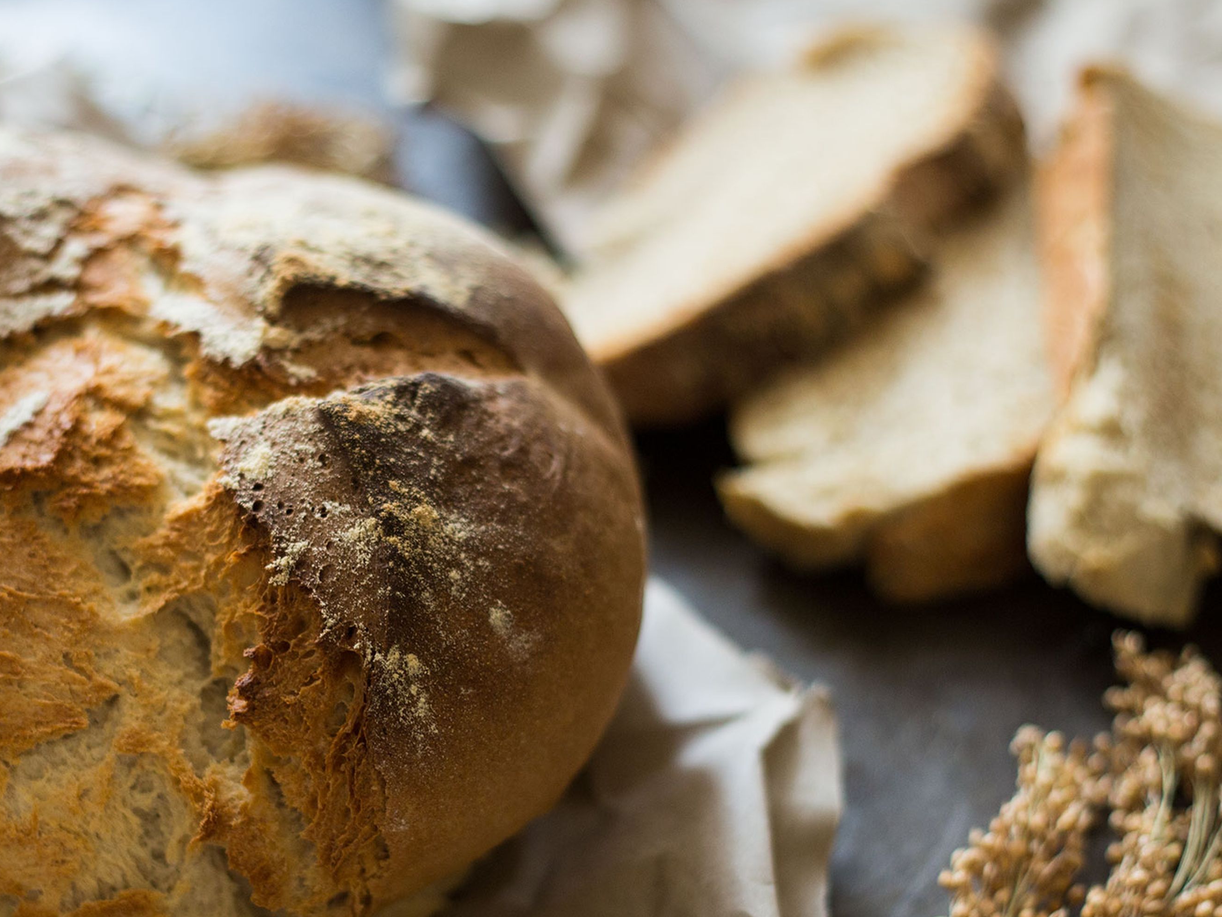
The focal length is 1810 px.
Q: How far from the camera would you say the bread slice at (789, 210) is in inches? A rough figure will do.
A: 15
